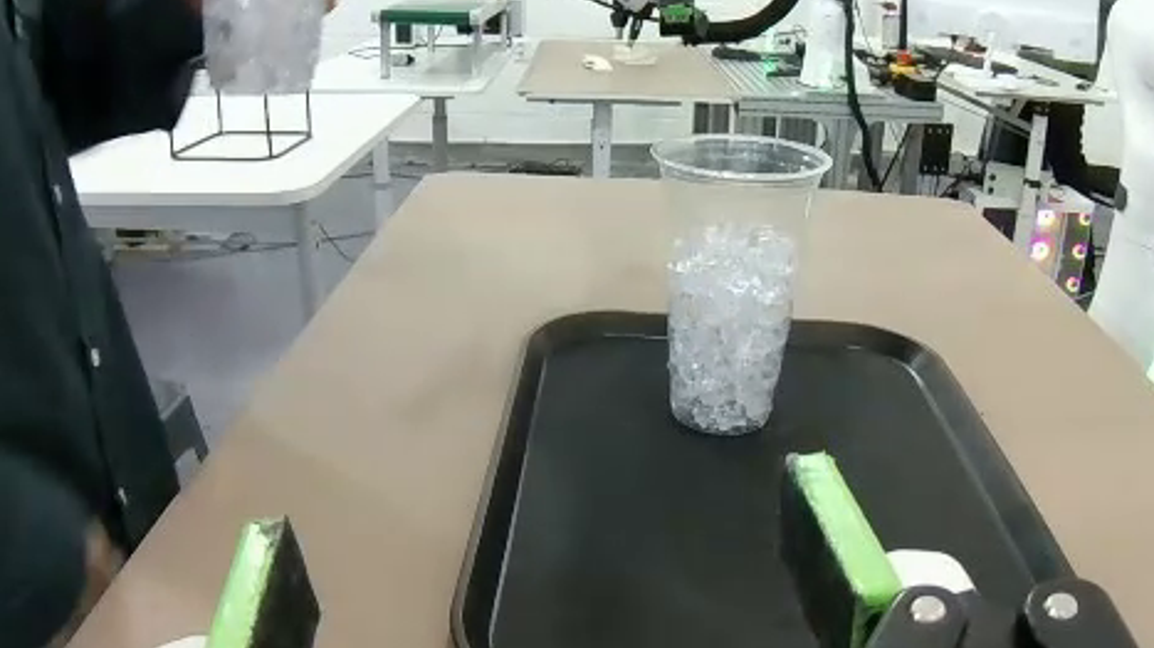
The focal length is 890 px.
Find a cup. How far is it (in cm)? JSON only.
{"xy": [740, 191], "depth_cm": 40.8}
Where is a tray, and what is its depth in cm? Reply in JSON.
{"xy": [623, 602], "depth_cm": 34.4}
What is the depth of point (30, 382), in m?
0.372
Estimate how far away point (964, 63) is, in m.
2.469
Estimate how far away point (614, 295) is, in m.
0.646
